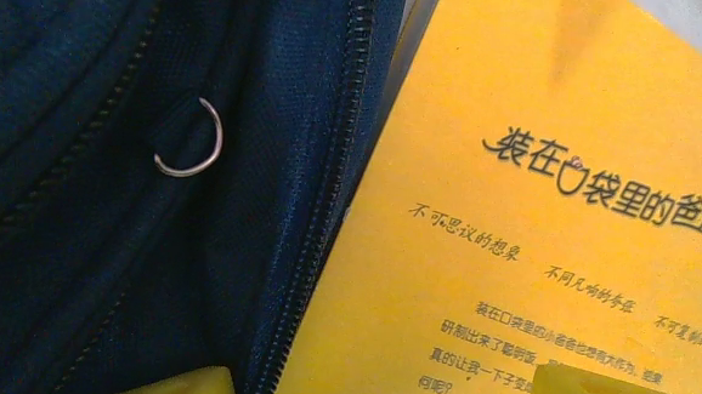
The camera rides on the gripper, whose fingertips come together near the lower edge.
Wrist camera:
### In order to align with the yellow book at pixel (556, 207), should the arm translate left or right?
I'm going with right.

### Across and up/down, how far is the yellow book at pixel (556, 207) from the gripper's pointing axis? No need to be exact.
It's 4cm right and 2cm up.

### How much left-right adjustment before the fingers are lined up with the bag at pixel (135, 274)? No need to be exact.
About 4cm left, I think.

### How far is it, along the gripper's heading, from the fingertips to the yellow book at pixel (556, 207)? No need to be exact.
Still 4cm.

